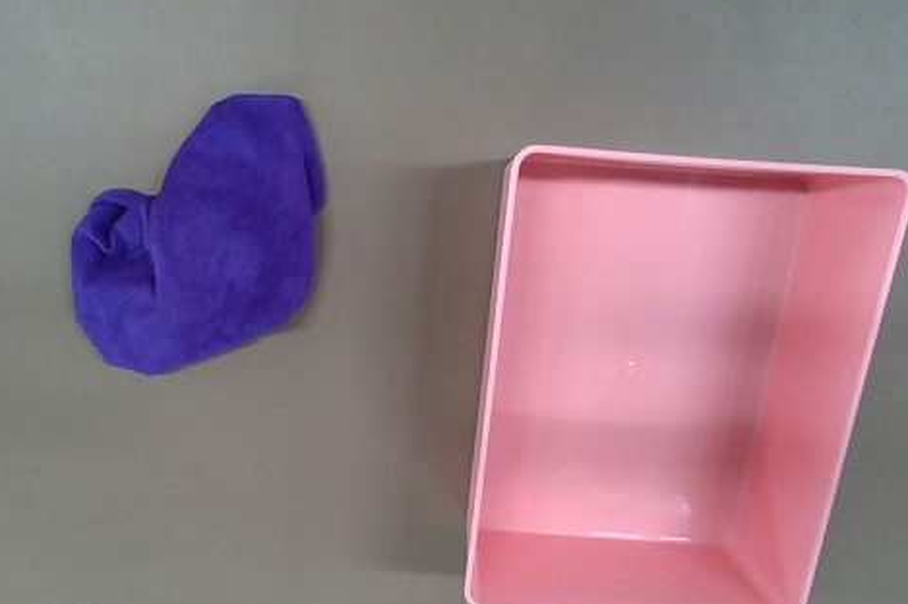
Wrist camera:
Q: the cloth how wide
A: 0.133 m
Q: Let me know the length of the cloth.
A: 0.223 m
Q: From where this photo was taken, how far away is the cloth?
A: 0.542 m
